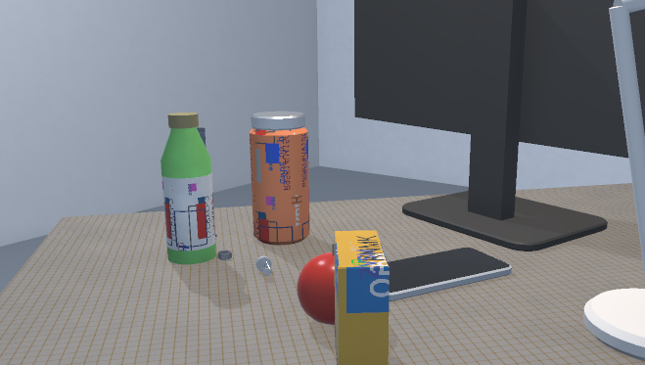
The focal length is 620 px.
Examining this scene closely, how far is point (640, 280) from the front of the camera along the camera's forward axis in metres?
0.581

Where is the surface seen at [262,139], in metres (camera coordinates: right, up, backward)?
(-0.065, 0.047, -0.675)

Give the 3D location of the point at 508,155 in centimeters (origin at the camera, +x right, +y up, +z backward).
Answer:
(22.4, 3.3, -73.7)

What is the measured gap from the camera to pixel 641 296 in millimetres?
501

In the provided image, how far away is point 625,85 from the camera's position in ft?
1.378

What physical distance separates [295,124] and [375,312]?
1.101ft

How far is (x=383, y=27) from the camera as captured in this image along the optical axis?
928 millimetres

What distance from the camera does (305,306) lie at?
48.7 cm

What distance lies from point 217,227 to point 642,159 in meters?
0.503

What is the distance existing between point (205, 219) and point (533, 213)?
414 millimetres

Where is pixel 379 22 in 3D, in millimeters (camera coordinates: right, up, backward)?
(86, 243, -934)

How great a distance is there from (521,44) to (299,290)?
0.417 meters

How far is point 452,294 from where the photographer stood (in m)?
0.557

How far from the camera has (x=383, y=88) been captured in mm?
947

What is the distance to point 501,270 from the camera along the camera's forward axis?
594 millimetres

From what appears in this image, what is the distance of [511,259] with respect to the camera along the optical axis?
643 millimetres
